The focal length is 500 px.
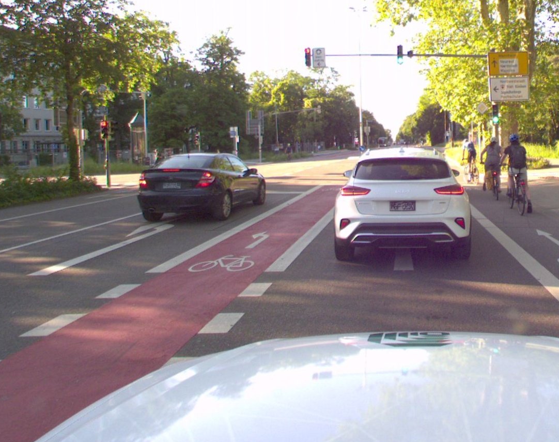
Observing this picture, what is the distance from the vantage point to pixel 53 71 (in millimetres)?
21273

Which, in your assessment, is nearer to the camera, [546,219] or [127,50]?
[546,219]

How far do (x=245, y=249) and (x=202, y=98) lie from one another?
5849 centimetres

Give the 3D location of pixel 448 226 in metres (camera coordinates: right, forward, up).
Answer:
(2.08, 5.93, -0.10)

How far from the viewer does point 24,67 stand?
20.1 meters

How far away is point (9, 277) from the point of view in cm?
732

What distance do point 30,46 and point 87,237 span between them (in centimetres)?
1412

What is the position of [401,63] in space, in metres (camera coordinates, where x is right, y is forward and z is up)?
(5.37, 20.92, 6.80)

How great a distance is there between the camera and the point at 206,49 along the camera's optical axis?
64538mm

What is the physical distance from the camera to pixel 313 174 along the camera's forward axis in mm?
25059

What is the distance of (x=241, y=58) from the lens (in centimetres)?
6775

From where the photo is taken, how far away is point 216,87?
64297 mm

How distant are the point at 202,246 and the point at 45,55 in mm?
16678

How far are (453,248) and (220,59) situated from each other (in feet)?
215

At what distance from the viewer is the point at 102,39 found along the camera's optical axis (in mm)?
20994

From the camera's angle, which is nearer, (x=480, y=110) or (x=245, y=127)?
(x=480, y=110)

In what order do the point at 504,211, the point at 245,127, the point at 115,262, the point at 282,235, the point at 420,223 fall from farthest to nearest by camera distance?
1. the point at 245,127
2. the point at 504,211
3. the point at 282,235
4. the point at 115,262
5. the point at 420,223

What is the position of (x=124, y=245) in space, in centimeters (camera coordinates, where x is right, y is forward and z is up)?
(-232, 899, -31)

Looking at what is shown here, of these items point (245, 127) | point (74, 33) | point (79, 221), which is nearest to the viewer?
point (79, 221)

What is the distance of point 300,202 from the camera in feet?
45.4

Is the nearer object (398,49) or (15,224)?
(15,224)

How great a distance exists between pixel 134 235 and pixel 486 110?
1814cm

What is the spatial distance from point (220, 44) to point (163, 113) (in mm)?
10925
